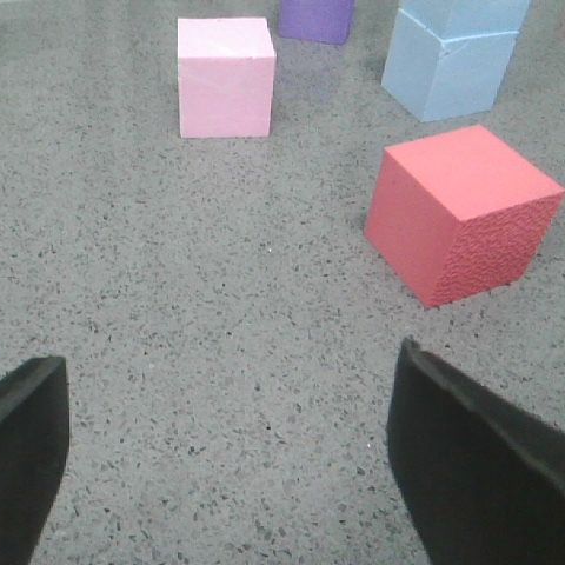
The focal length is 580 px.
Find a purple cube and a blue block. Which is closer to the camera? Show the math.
Purple cube: at (318, 20), depth ≈ 50.2 cm
Blue block: at (441, 79), depth ≈ 40.0 cm
Compare the depths: 40.0 < 50.2
Closer to the camera: blue block
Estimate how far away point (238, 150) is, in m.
0.393
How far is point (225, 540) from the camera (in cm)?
21.3
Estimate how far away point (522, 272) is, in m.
0.304
